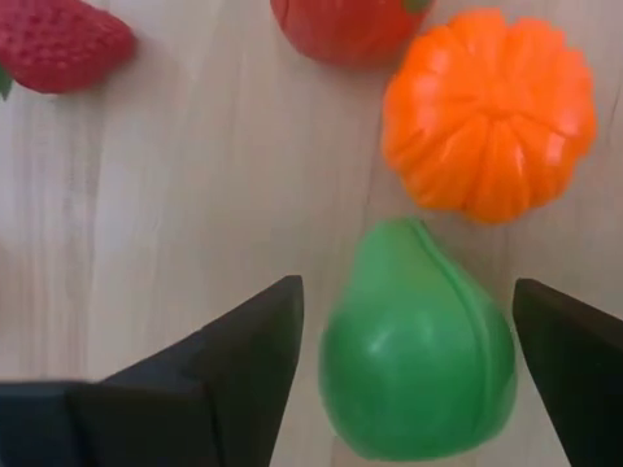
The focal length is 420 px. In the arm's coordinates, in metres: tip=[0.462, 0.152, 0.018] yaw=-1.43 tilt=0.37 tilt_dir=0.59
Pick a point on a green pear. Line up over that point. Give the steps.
Green pear: at (414, 343)
Going straight down, the gripper lands at: (415, 304)
Gap right in the picture ≈ 0.001 m
Gap up in the picture ≈ -0.005 m
Picture right, in the arm's axes = (cos(yaw), sin(yaw)) = (cos(-1.43), sin(-1.43)) = (0.140, -0.990)
Picture up, in the arm's axes = (-sin(yaw), cos(yaw)) = (0.990, 0.140)
Move = gap right × picture right + gap up × picture up = 0.001 × (0.140, -0.990) + (-0.005) × (0.990, 0.140) = (-0.005, -0.002) m
Goal = tip + move = (0.462, 0.152) + (-0.005, -0.002) = (0.457, 0.150) m
Distance to move = √((-0.005)² + (-0.002)²) = 0.005 m
Lined up before the move (within 0.02 m)? 0.005 < 0.02, so yes
